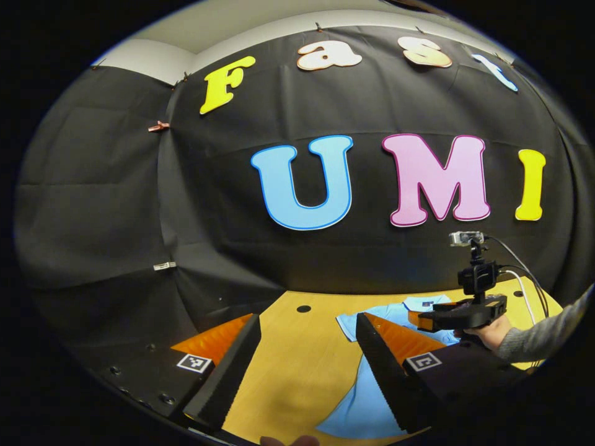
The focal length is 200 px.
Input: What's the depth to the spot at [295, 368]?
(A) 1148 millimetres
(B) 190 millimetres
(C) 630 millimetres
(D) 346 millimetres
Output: (D) 346 millimetres
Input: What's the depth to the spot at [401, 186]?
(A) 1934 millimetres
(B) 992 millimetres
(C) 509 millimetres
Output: (C) 509 millimetres
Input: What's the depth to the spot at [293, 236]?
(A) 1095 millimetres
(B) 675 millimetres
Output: (B) 675 millimetres
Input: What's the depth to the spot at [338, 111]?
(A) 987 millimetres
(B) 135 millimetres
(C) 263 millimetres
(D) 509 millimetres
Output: (D) 509 millimetres
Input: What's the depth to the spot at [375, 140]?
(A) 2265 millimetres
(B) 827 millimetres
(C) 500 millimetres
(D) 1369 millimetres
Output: (C) 500 millimetres
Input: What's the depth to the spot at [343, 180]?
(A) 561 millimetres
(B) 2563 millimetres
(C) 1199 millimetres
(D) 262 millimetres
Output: (A) 561 millimetres
